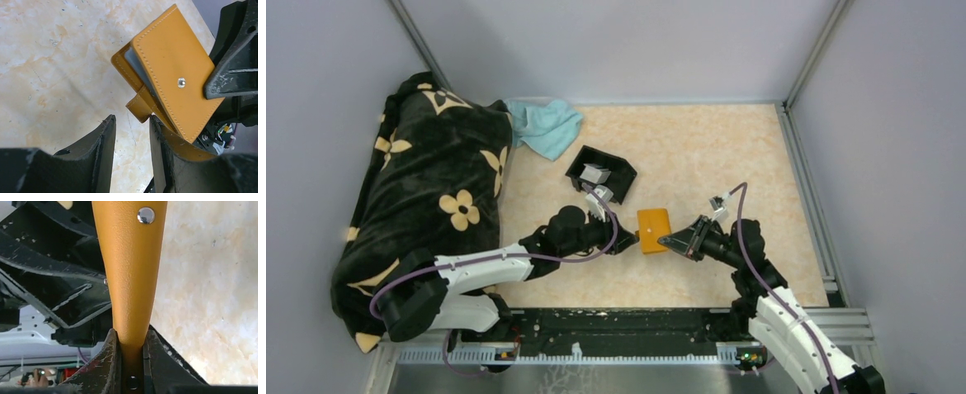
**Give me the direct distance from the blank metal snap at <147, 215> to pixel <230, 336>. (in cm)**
22.3 cm

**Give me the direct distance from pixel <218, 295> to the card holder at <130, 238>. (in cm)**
22.8 cm

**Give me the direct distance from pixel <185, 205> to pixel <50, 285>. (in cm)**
24.2 cm

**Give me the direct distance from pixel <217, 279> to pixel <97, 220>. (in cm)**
22.7 cm

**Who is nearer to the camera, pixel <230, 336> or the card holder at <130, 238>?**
the card holder at <130, 238>

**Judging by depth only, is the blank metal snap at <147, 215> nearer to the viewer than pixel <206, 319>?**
yes

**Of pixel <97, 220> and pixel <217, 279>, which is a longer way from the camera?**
pixel <217, 279>

